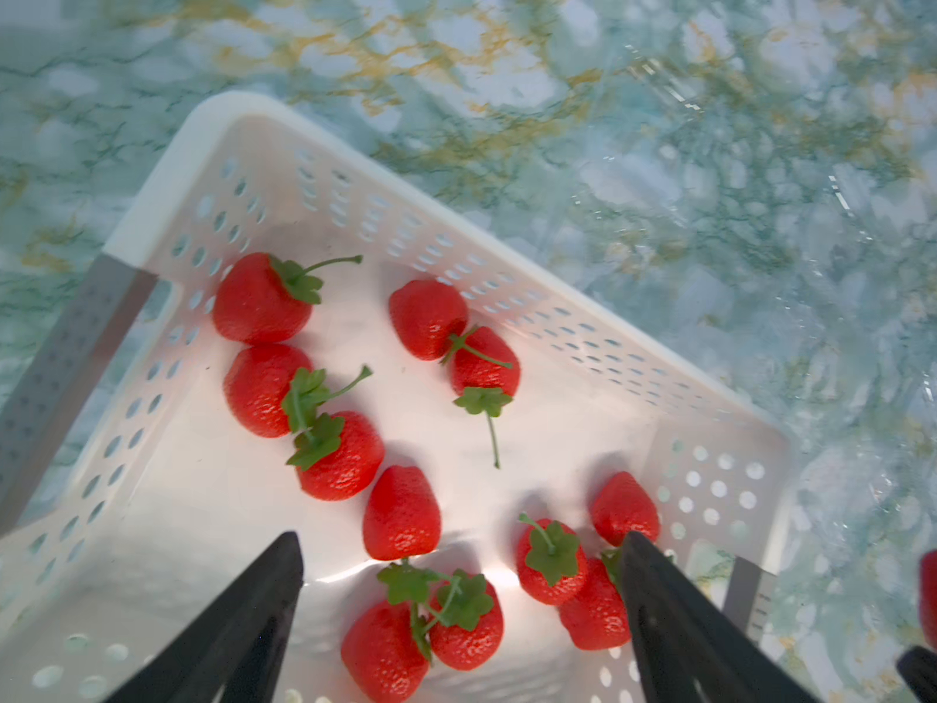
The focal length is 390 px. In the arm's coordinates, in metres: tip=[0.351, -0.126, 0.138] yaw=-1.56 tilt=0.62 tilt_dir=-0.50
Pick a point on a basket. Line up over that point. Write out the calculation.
Basket: pixel (159, 207)
Going straight down, the gripper lands at: (382, 452)
Offset right in the picture: about -0.078 m
Offset up in the picture: about 0.088 m
Picture right, in the arm's axes = (cos(yaw), sin(yaw)) = (cos(-1.56), sin(-1.56)) = (0.011, -1.000)
Picture up, in the arm's axes = (-sin(yaw), cos(yaw)) = (1.000, 0.011)
Move = offset right * picture right + offset up * picture up = -0.078 * (0.011, -1.000) + 0.088 * (1.000, 0.011) = (0.087, 0.079) m
Goal = tip + move = (0.351, -0.126) + (0.087, 0.079) = (0.438, -0.047) m
Distance to move = sqrt(0.087^2 + 0.079^2) = 0.118 m
Already lined up (within 0.02 m)? 0.118 >= 0.02, so no
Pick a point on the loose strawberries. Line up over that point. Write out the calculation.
Loose strawberries: pixel (263, 299)
Going straight down, the gripper lands at: (382, 452)
Offset right in the picture: about -0.054 m
Offset up in the picture: about 0.069 m
Picture right, in the arm's axes = (cos(yaw), sin(yaw)) = (cos(-1.56), sin(-1.56)) = (0.011, -1.000)
Picture up, in the arm's axes = (-sin(yaw), cos(yaw)) = (1.000, 0.011)
Move = offset right * picture right + offset up * picture up = -0.054 * (0.011, -1.000) + 0.069 * (1.000, 0.011) = (0.068, 0.055) m
Goal = tip + move = (0.351, -0.126) + (0.068, 0.055) = (0.419, -0.071) m
Distance to move = sqrt(0.068^2 + 0.055^2) = 0.087 m
Already lined up (within 0.02 m)? 0.087 >= 0.02, so no
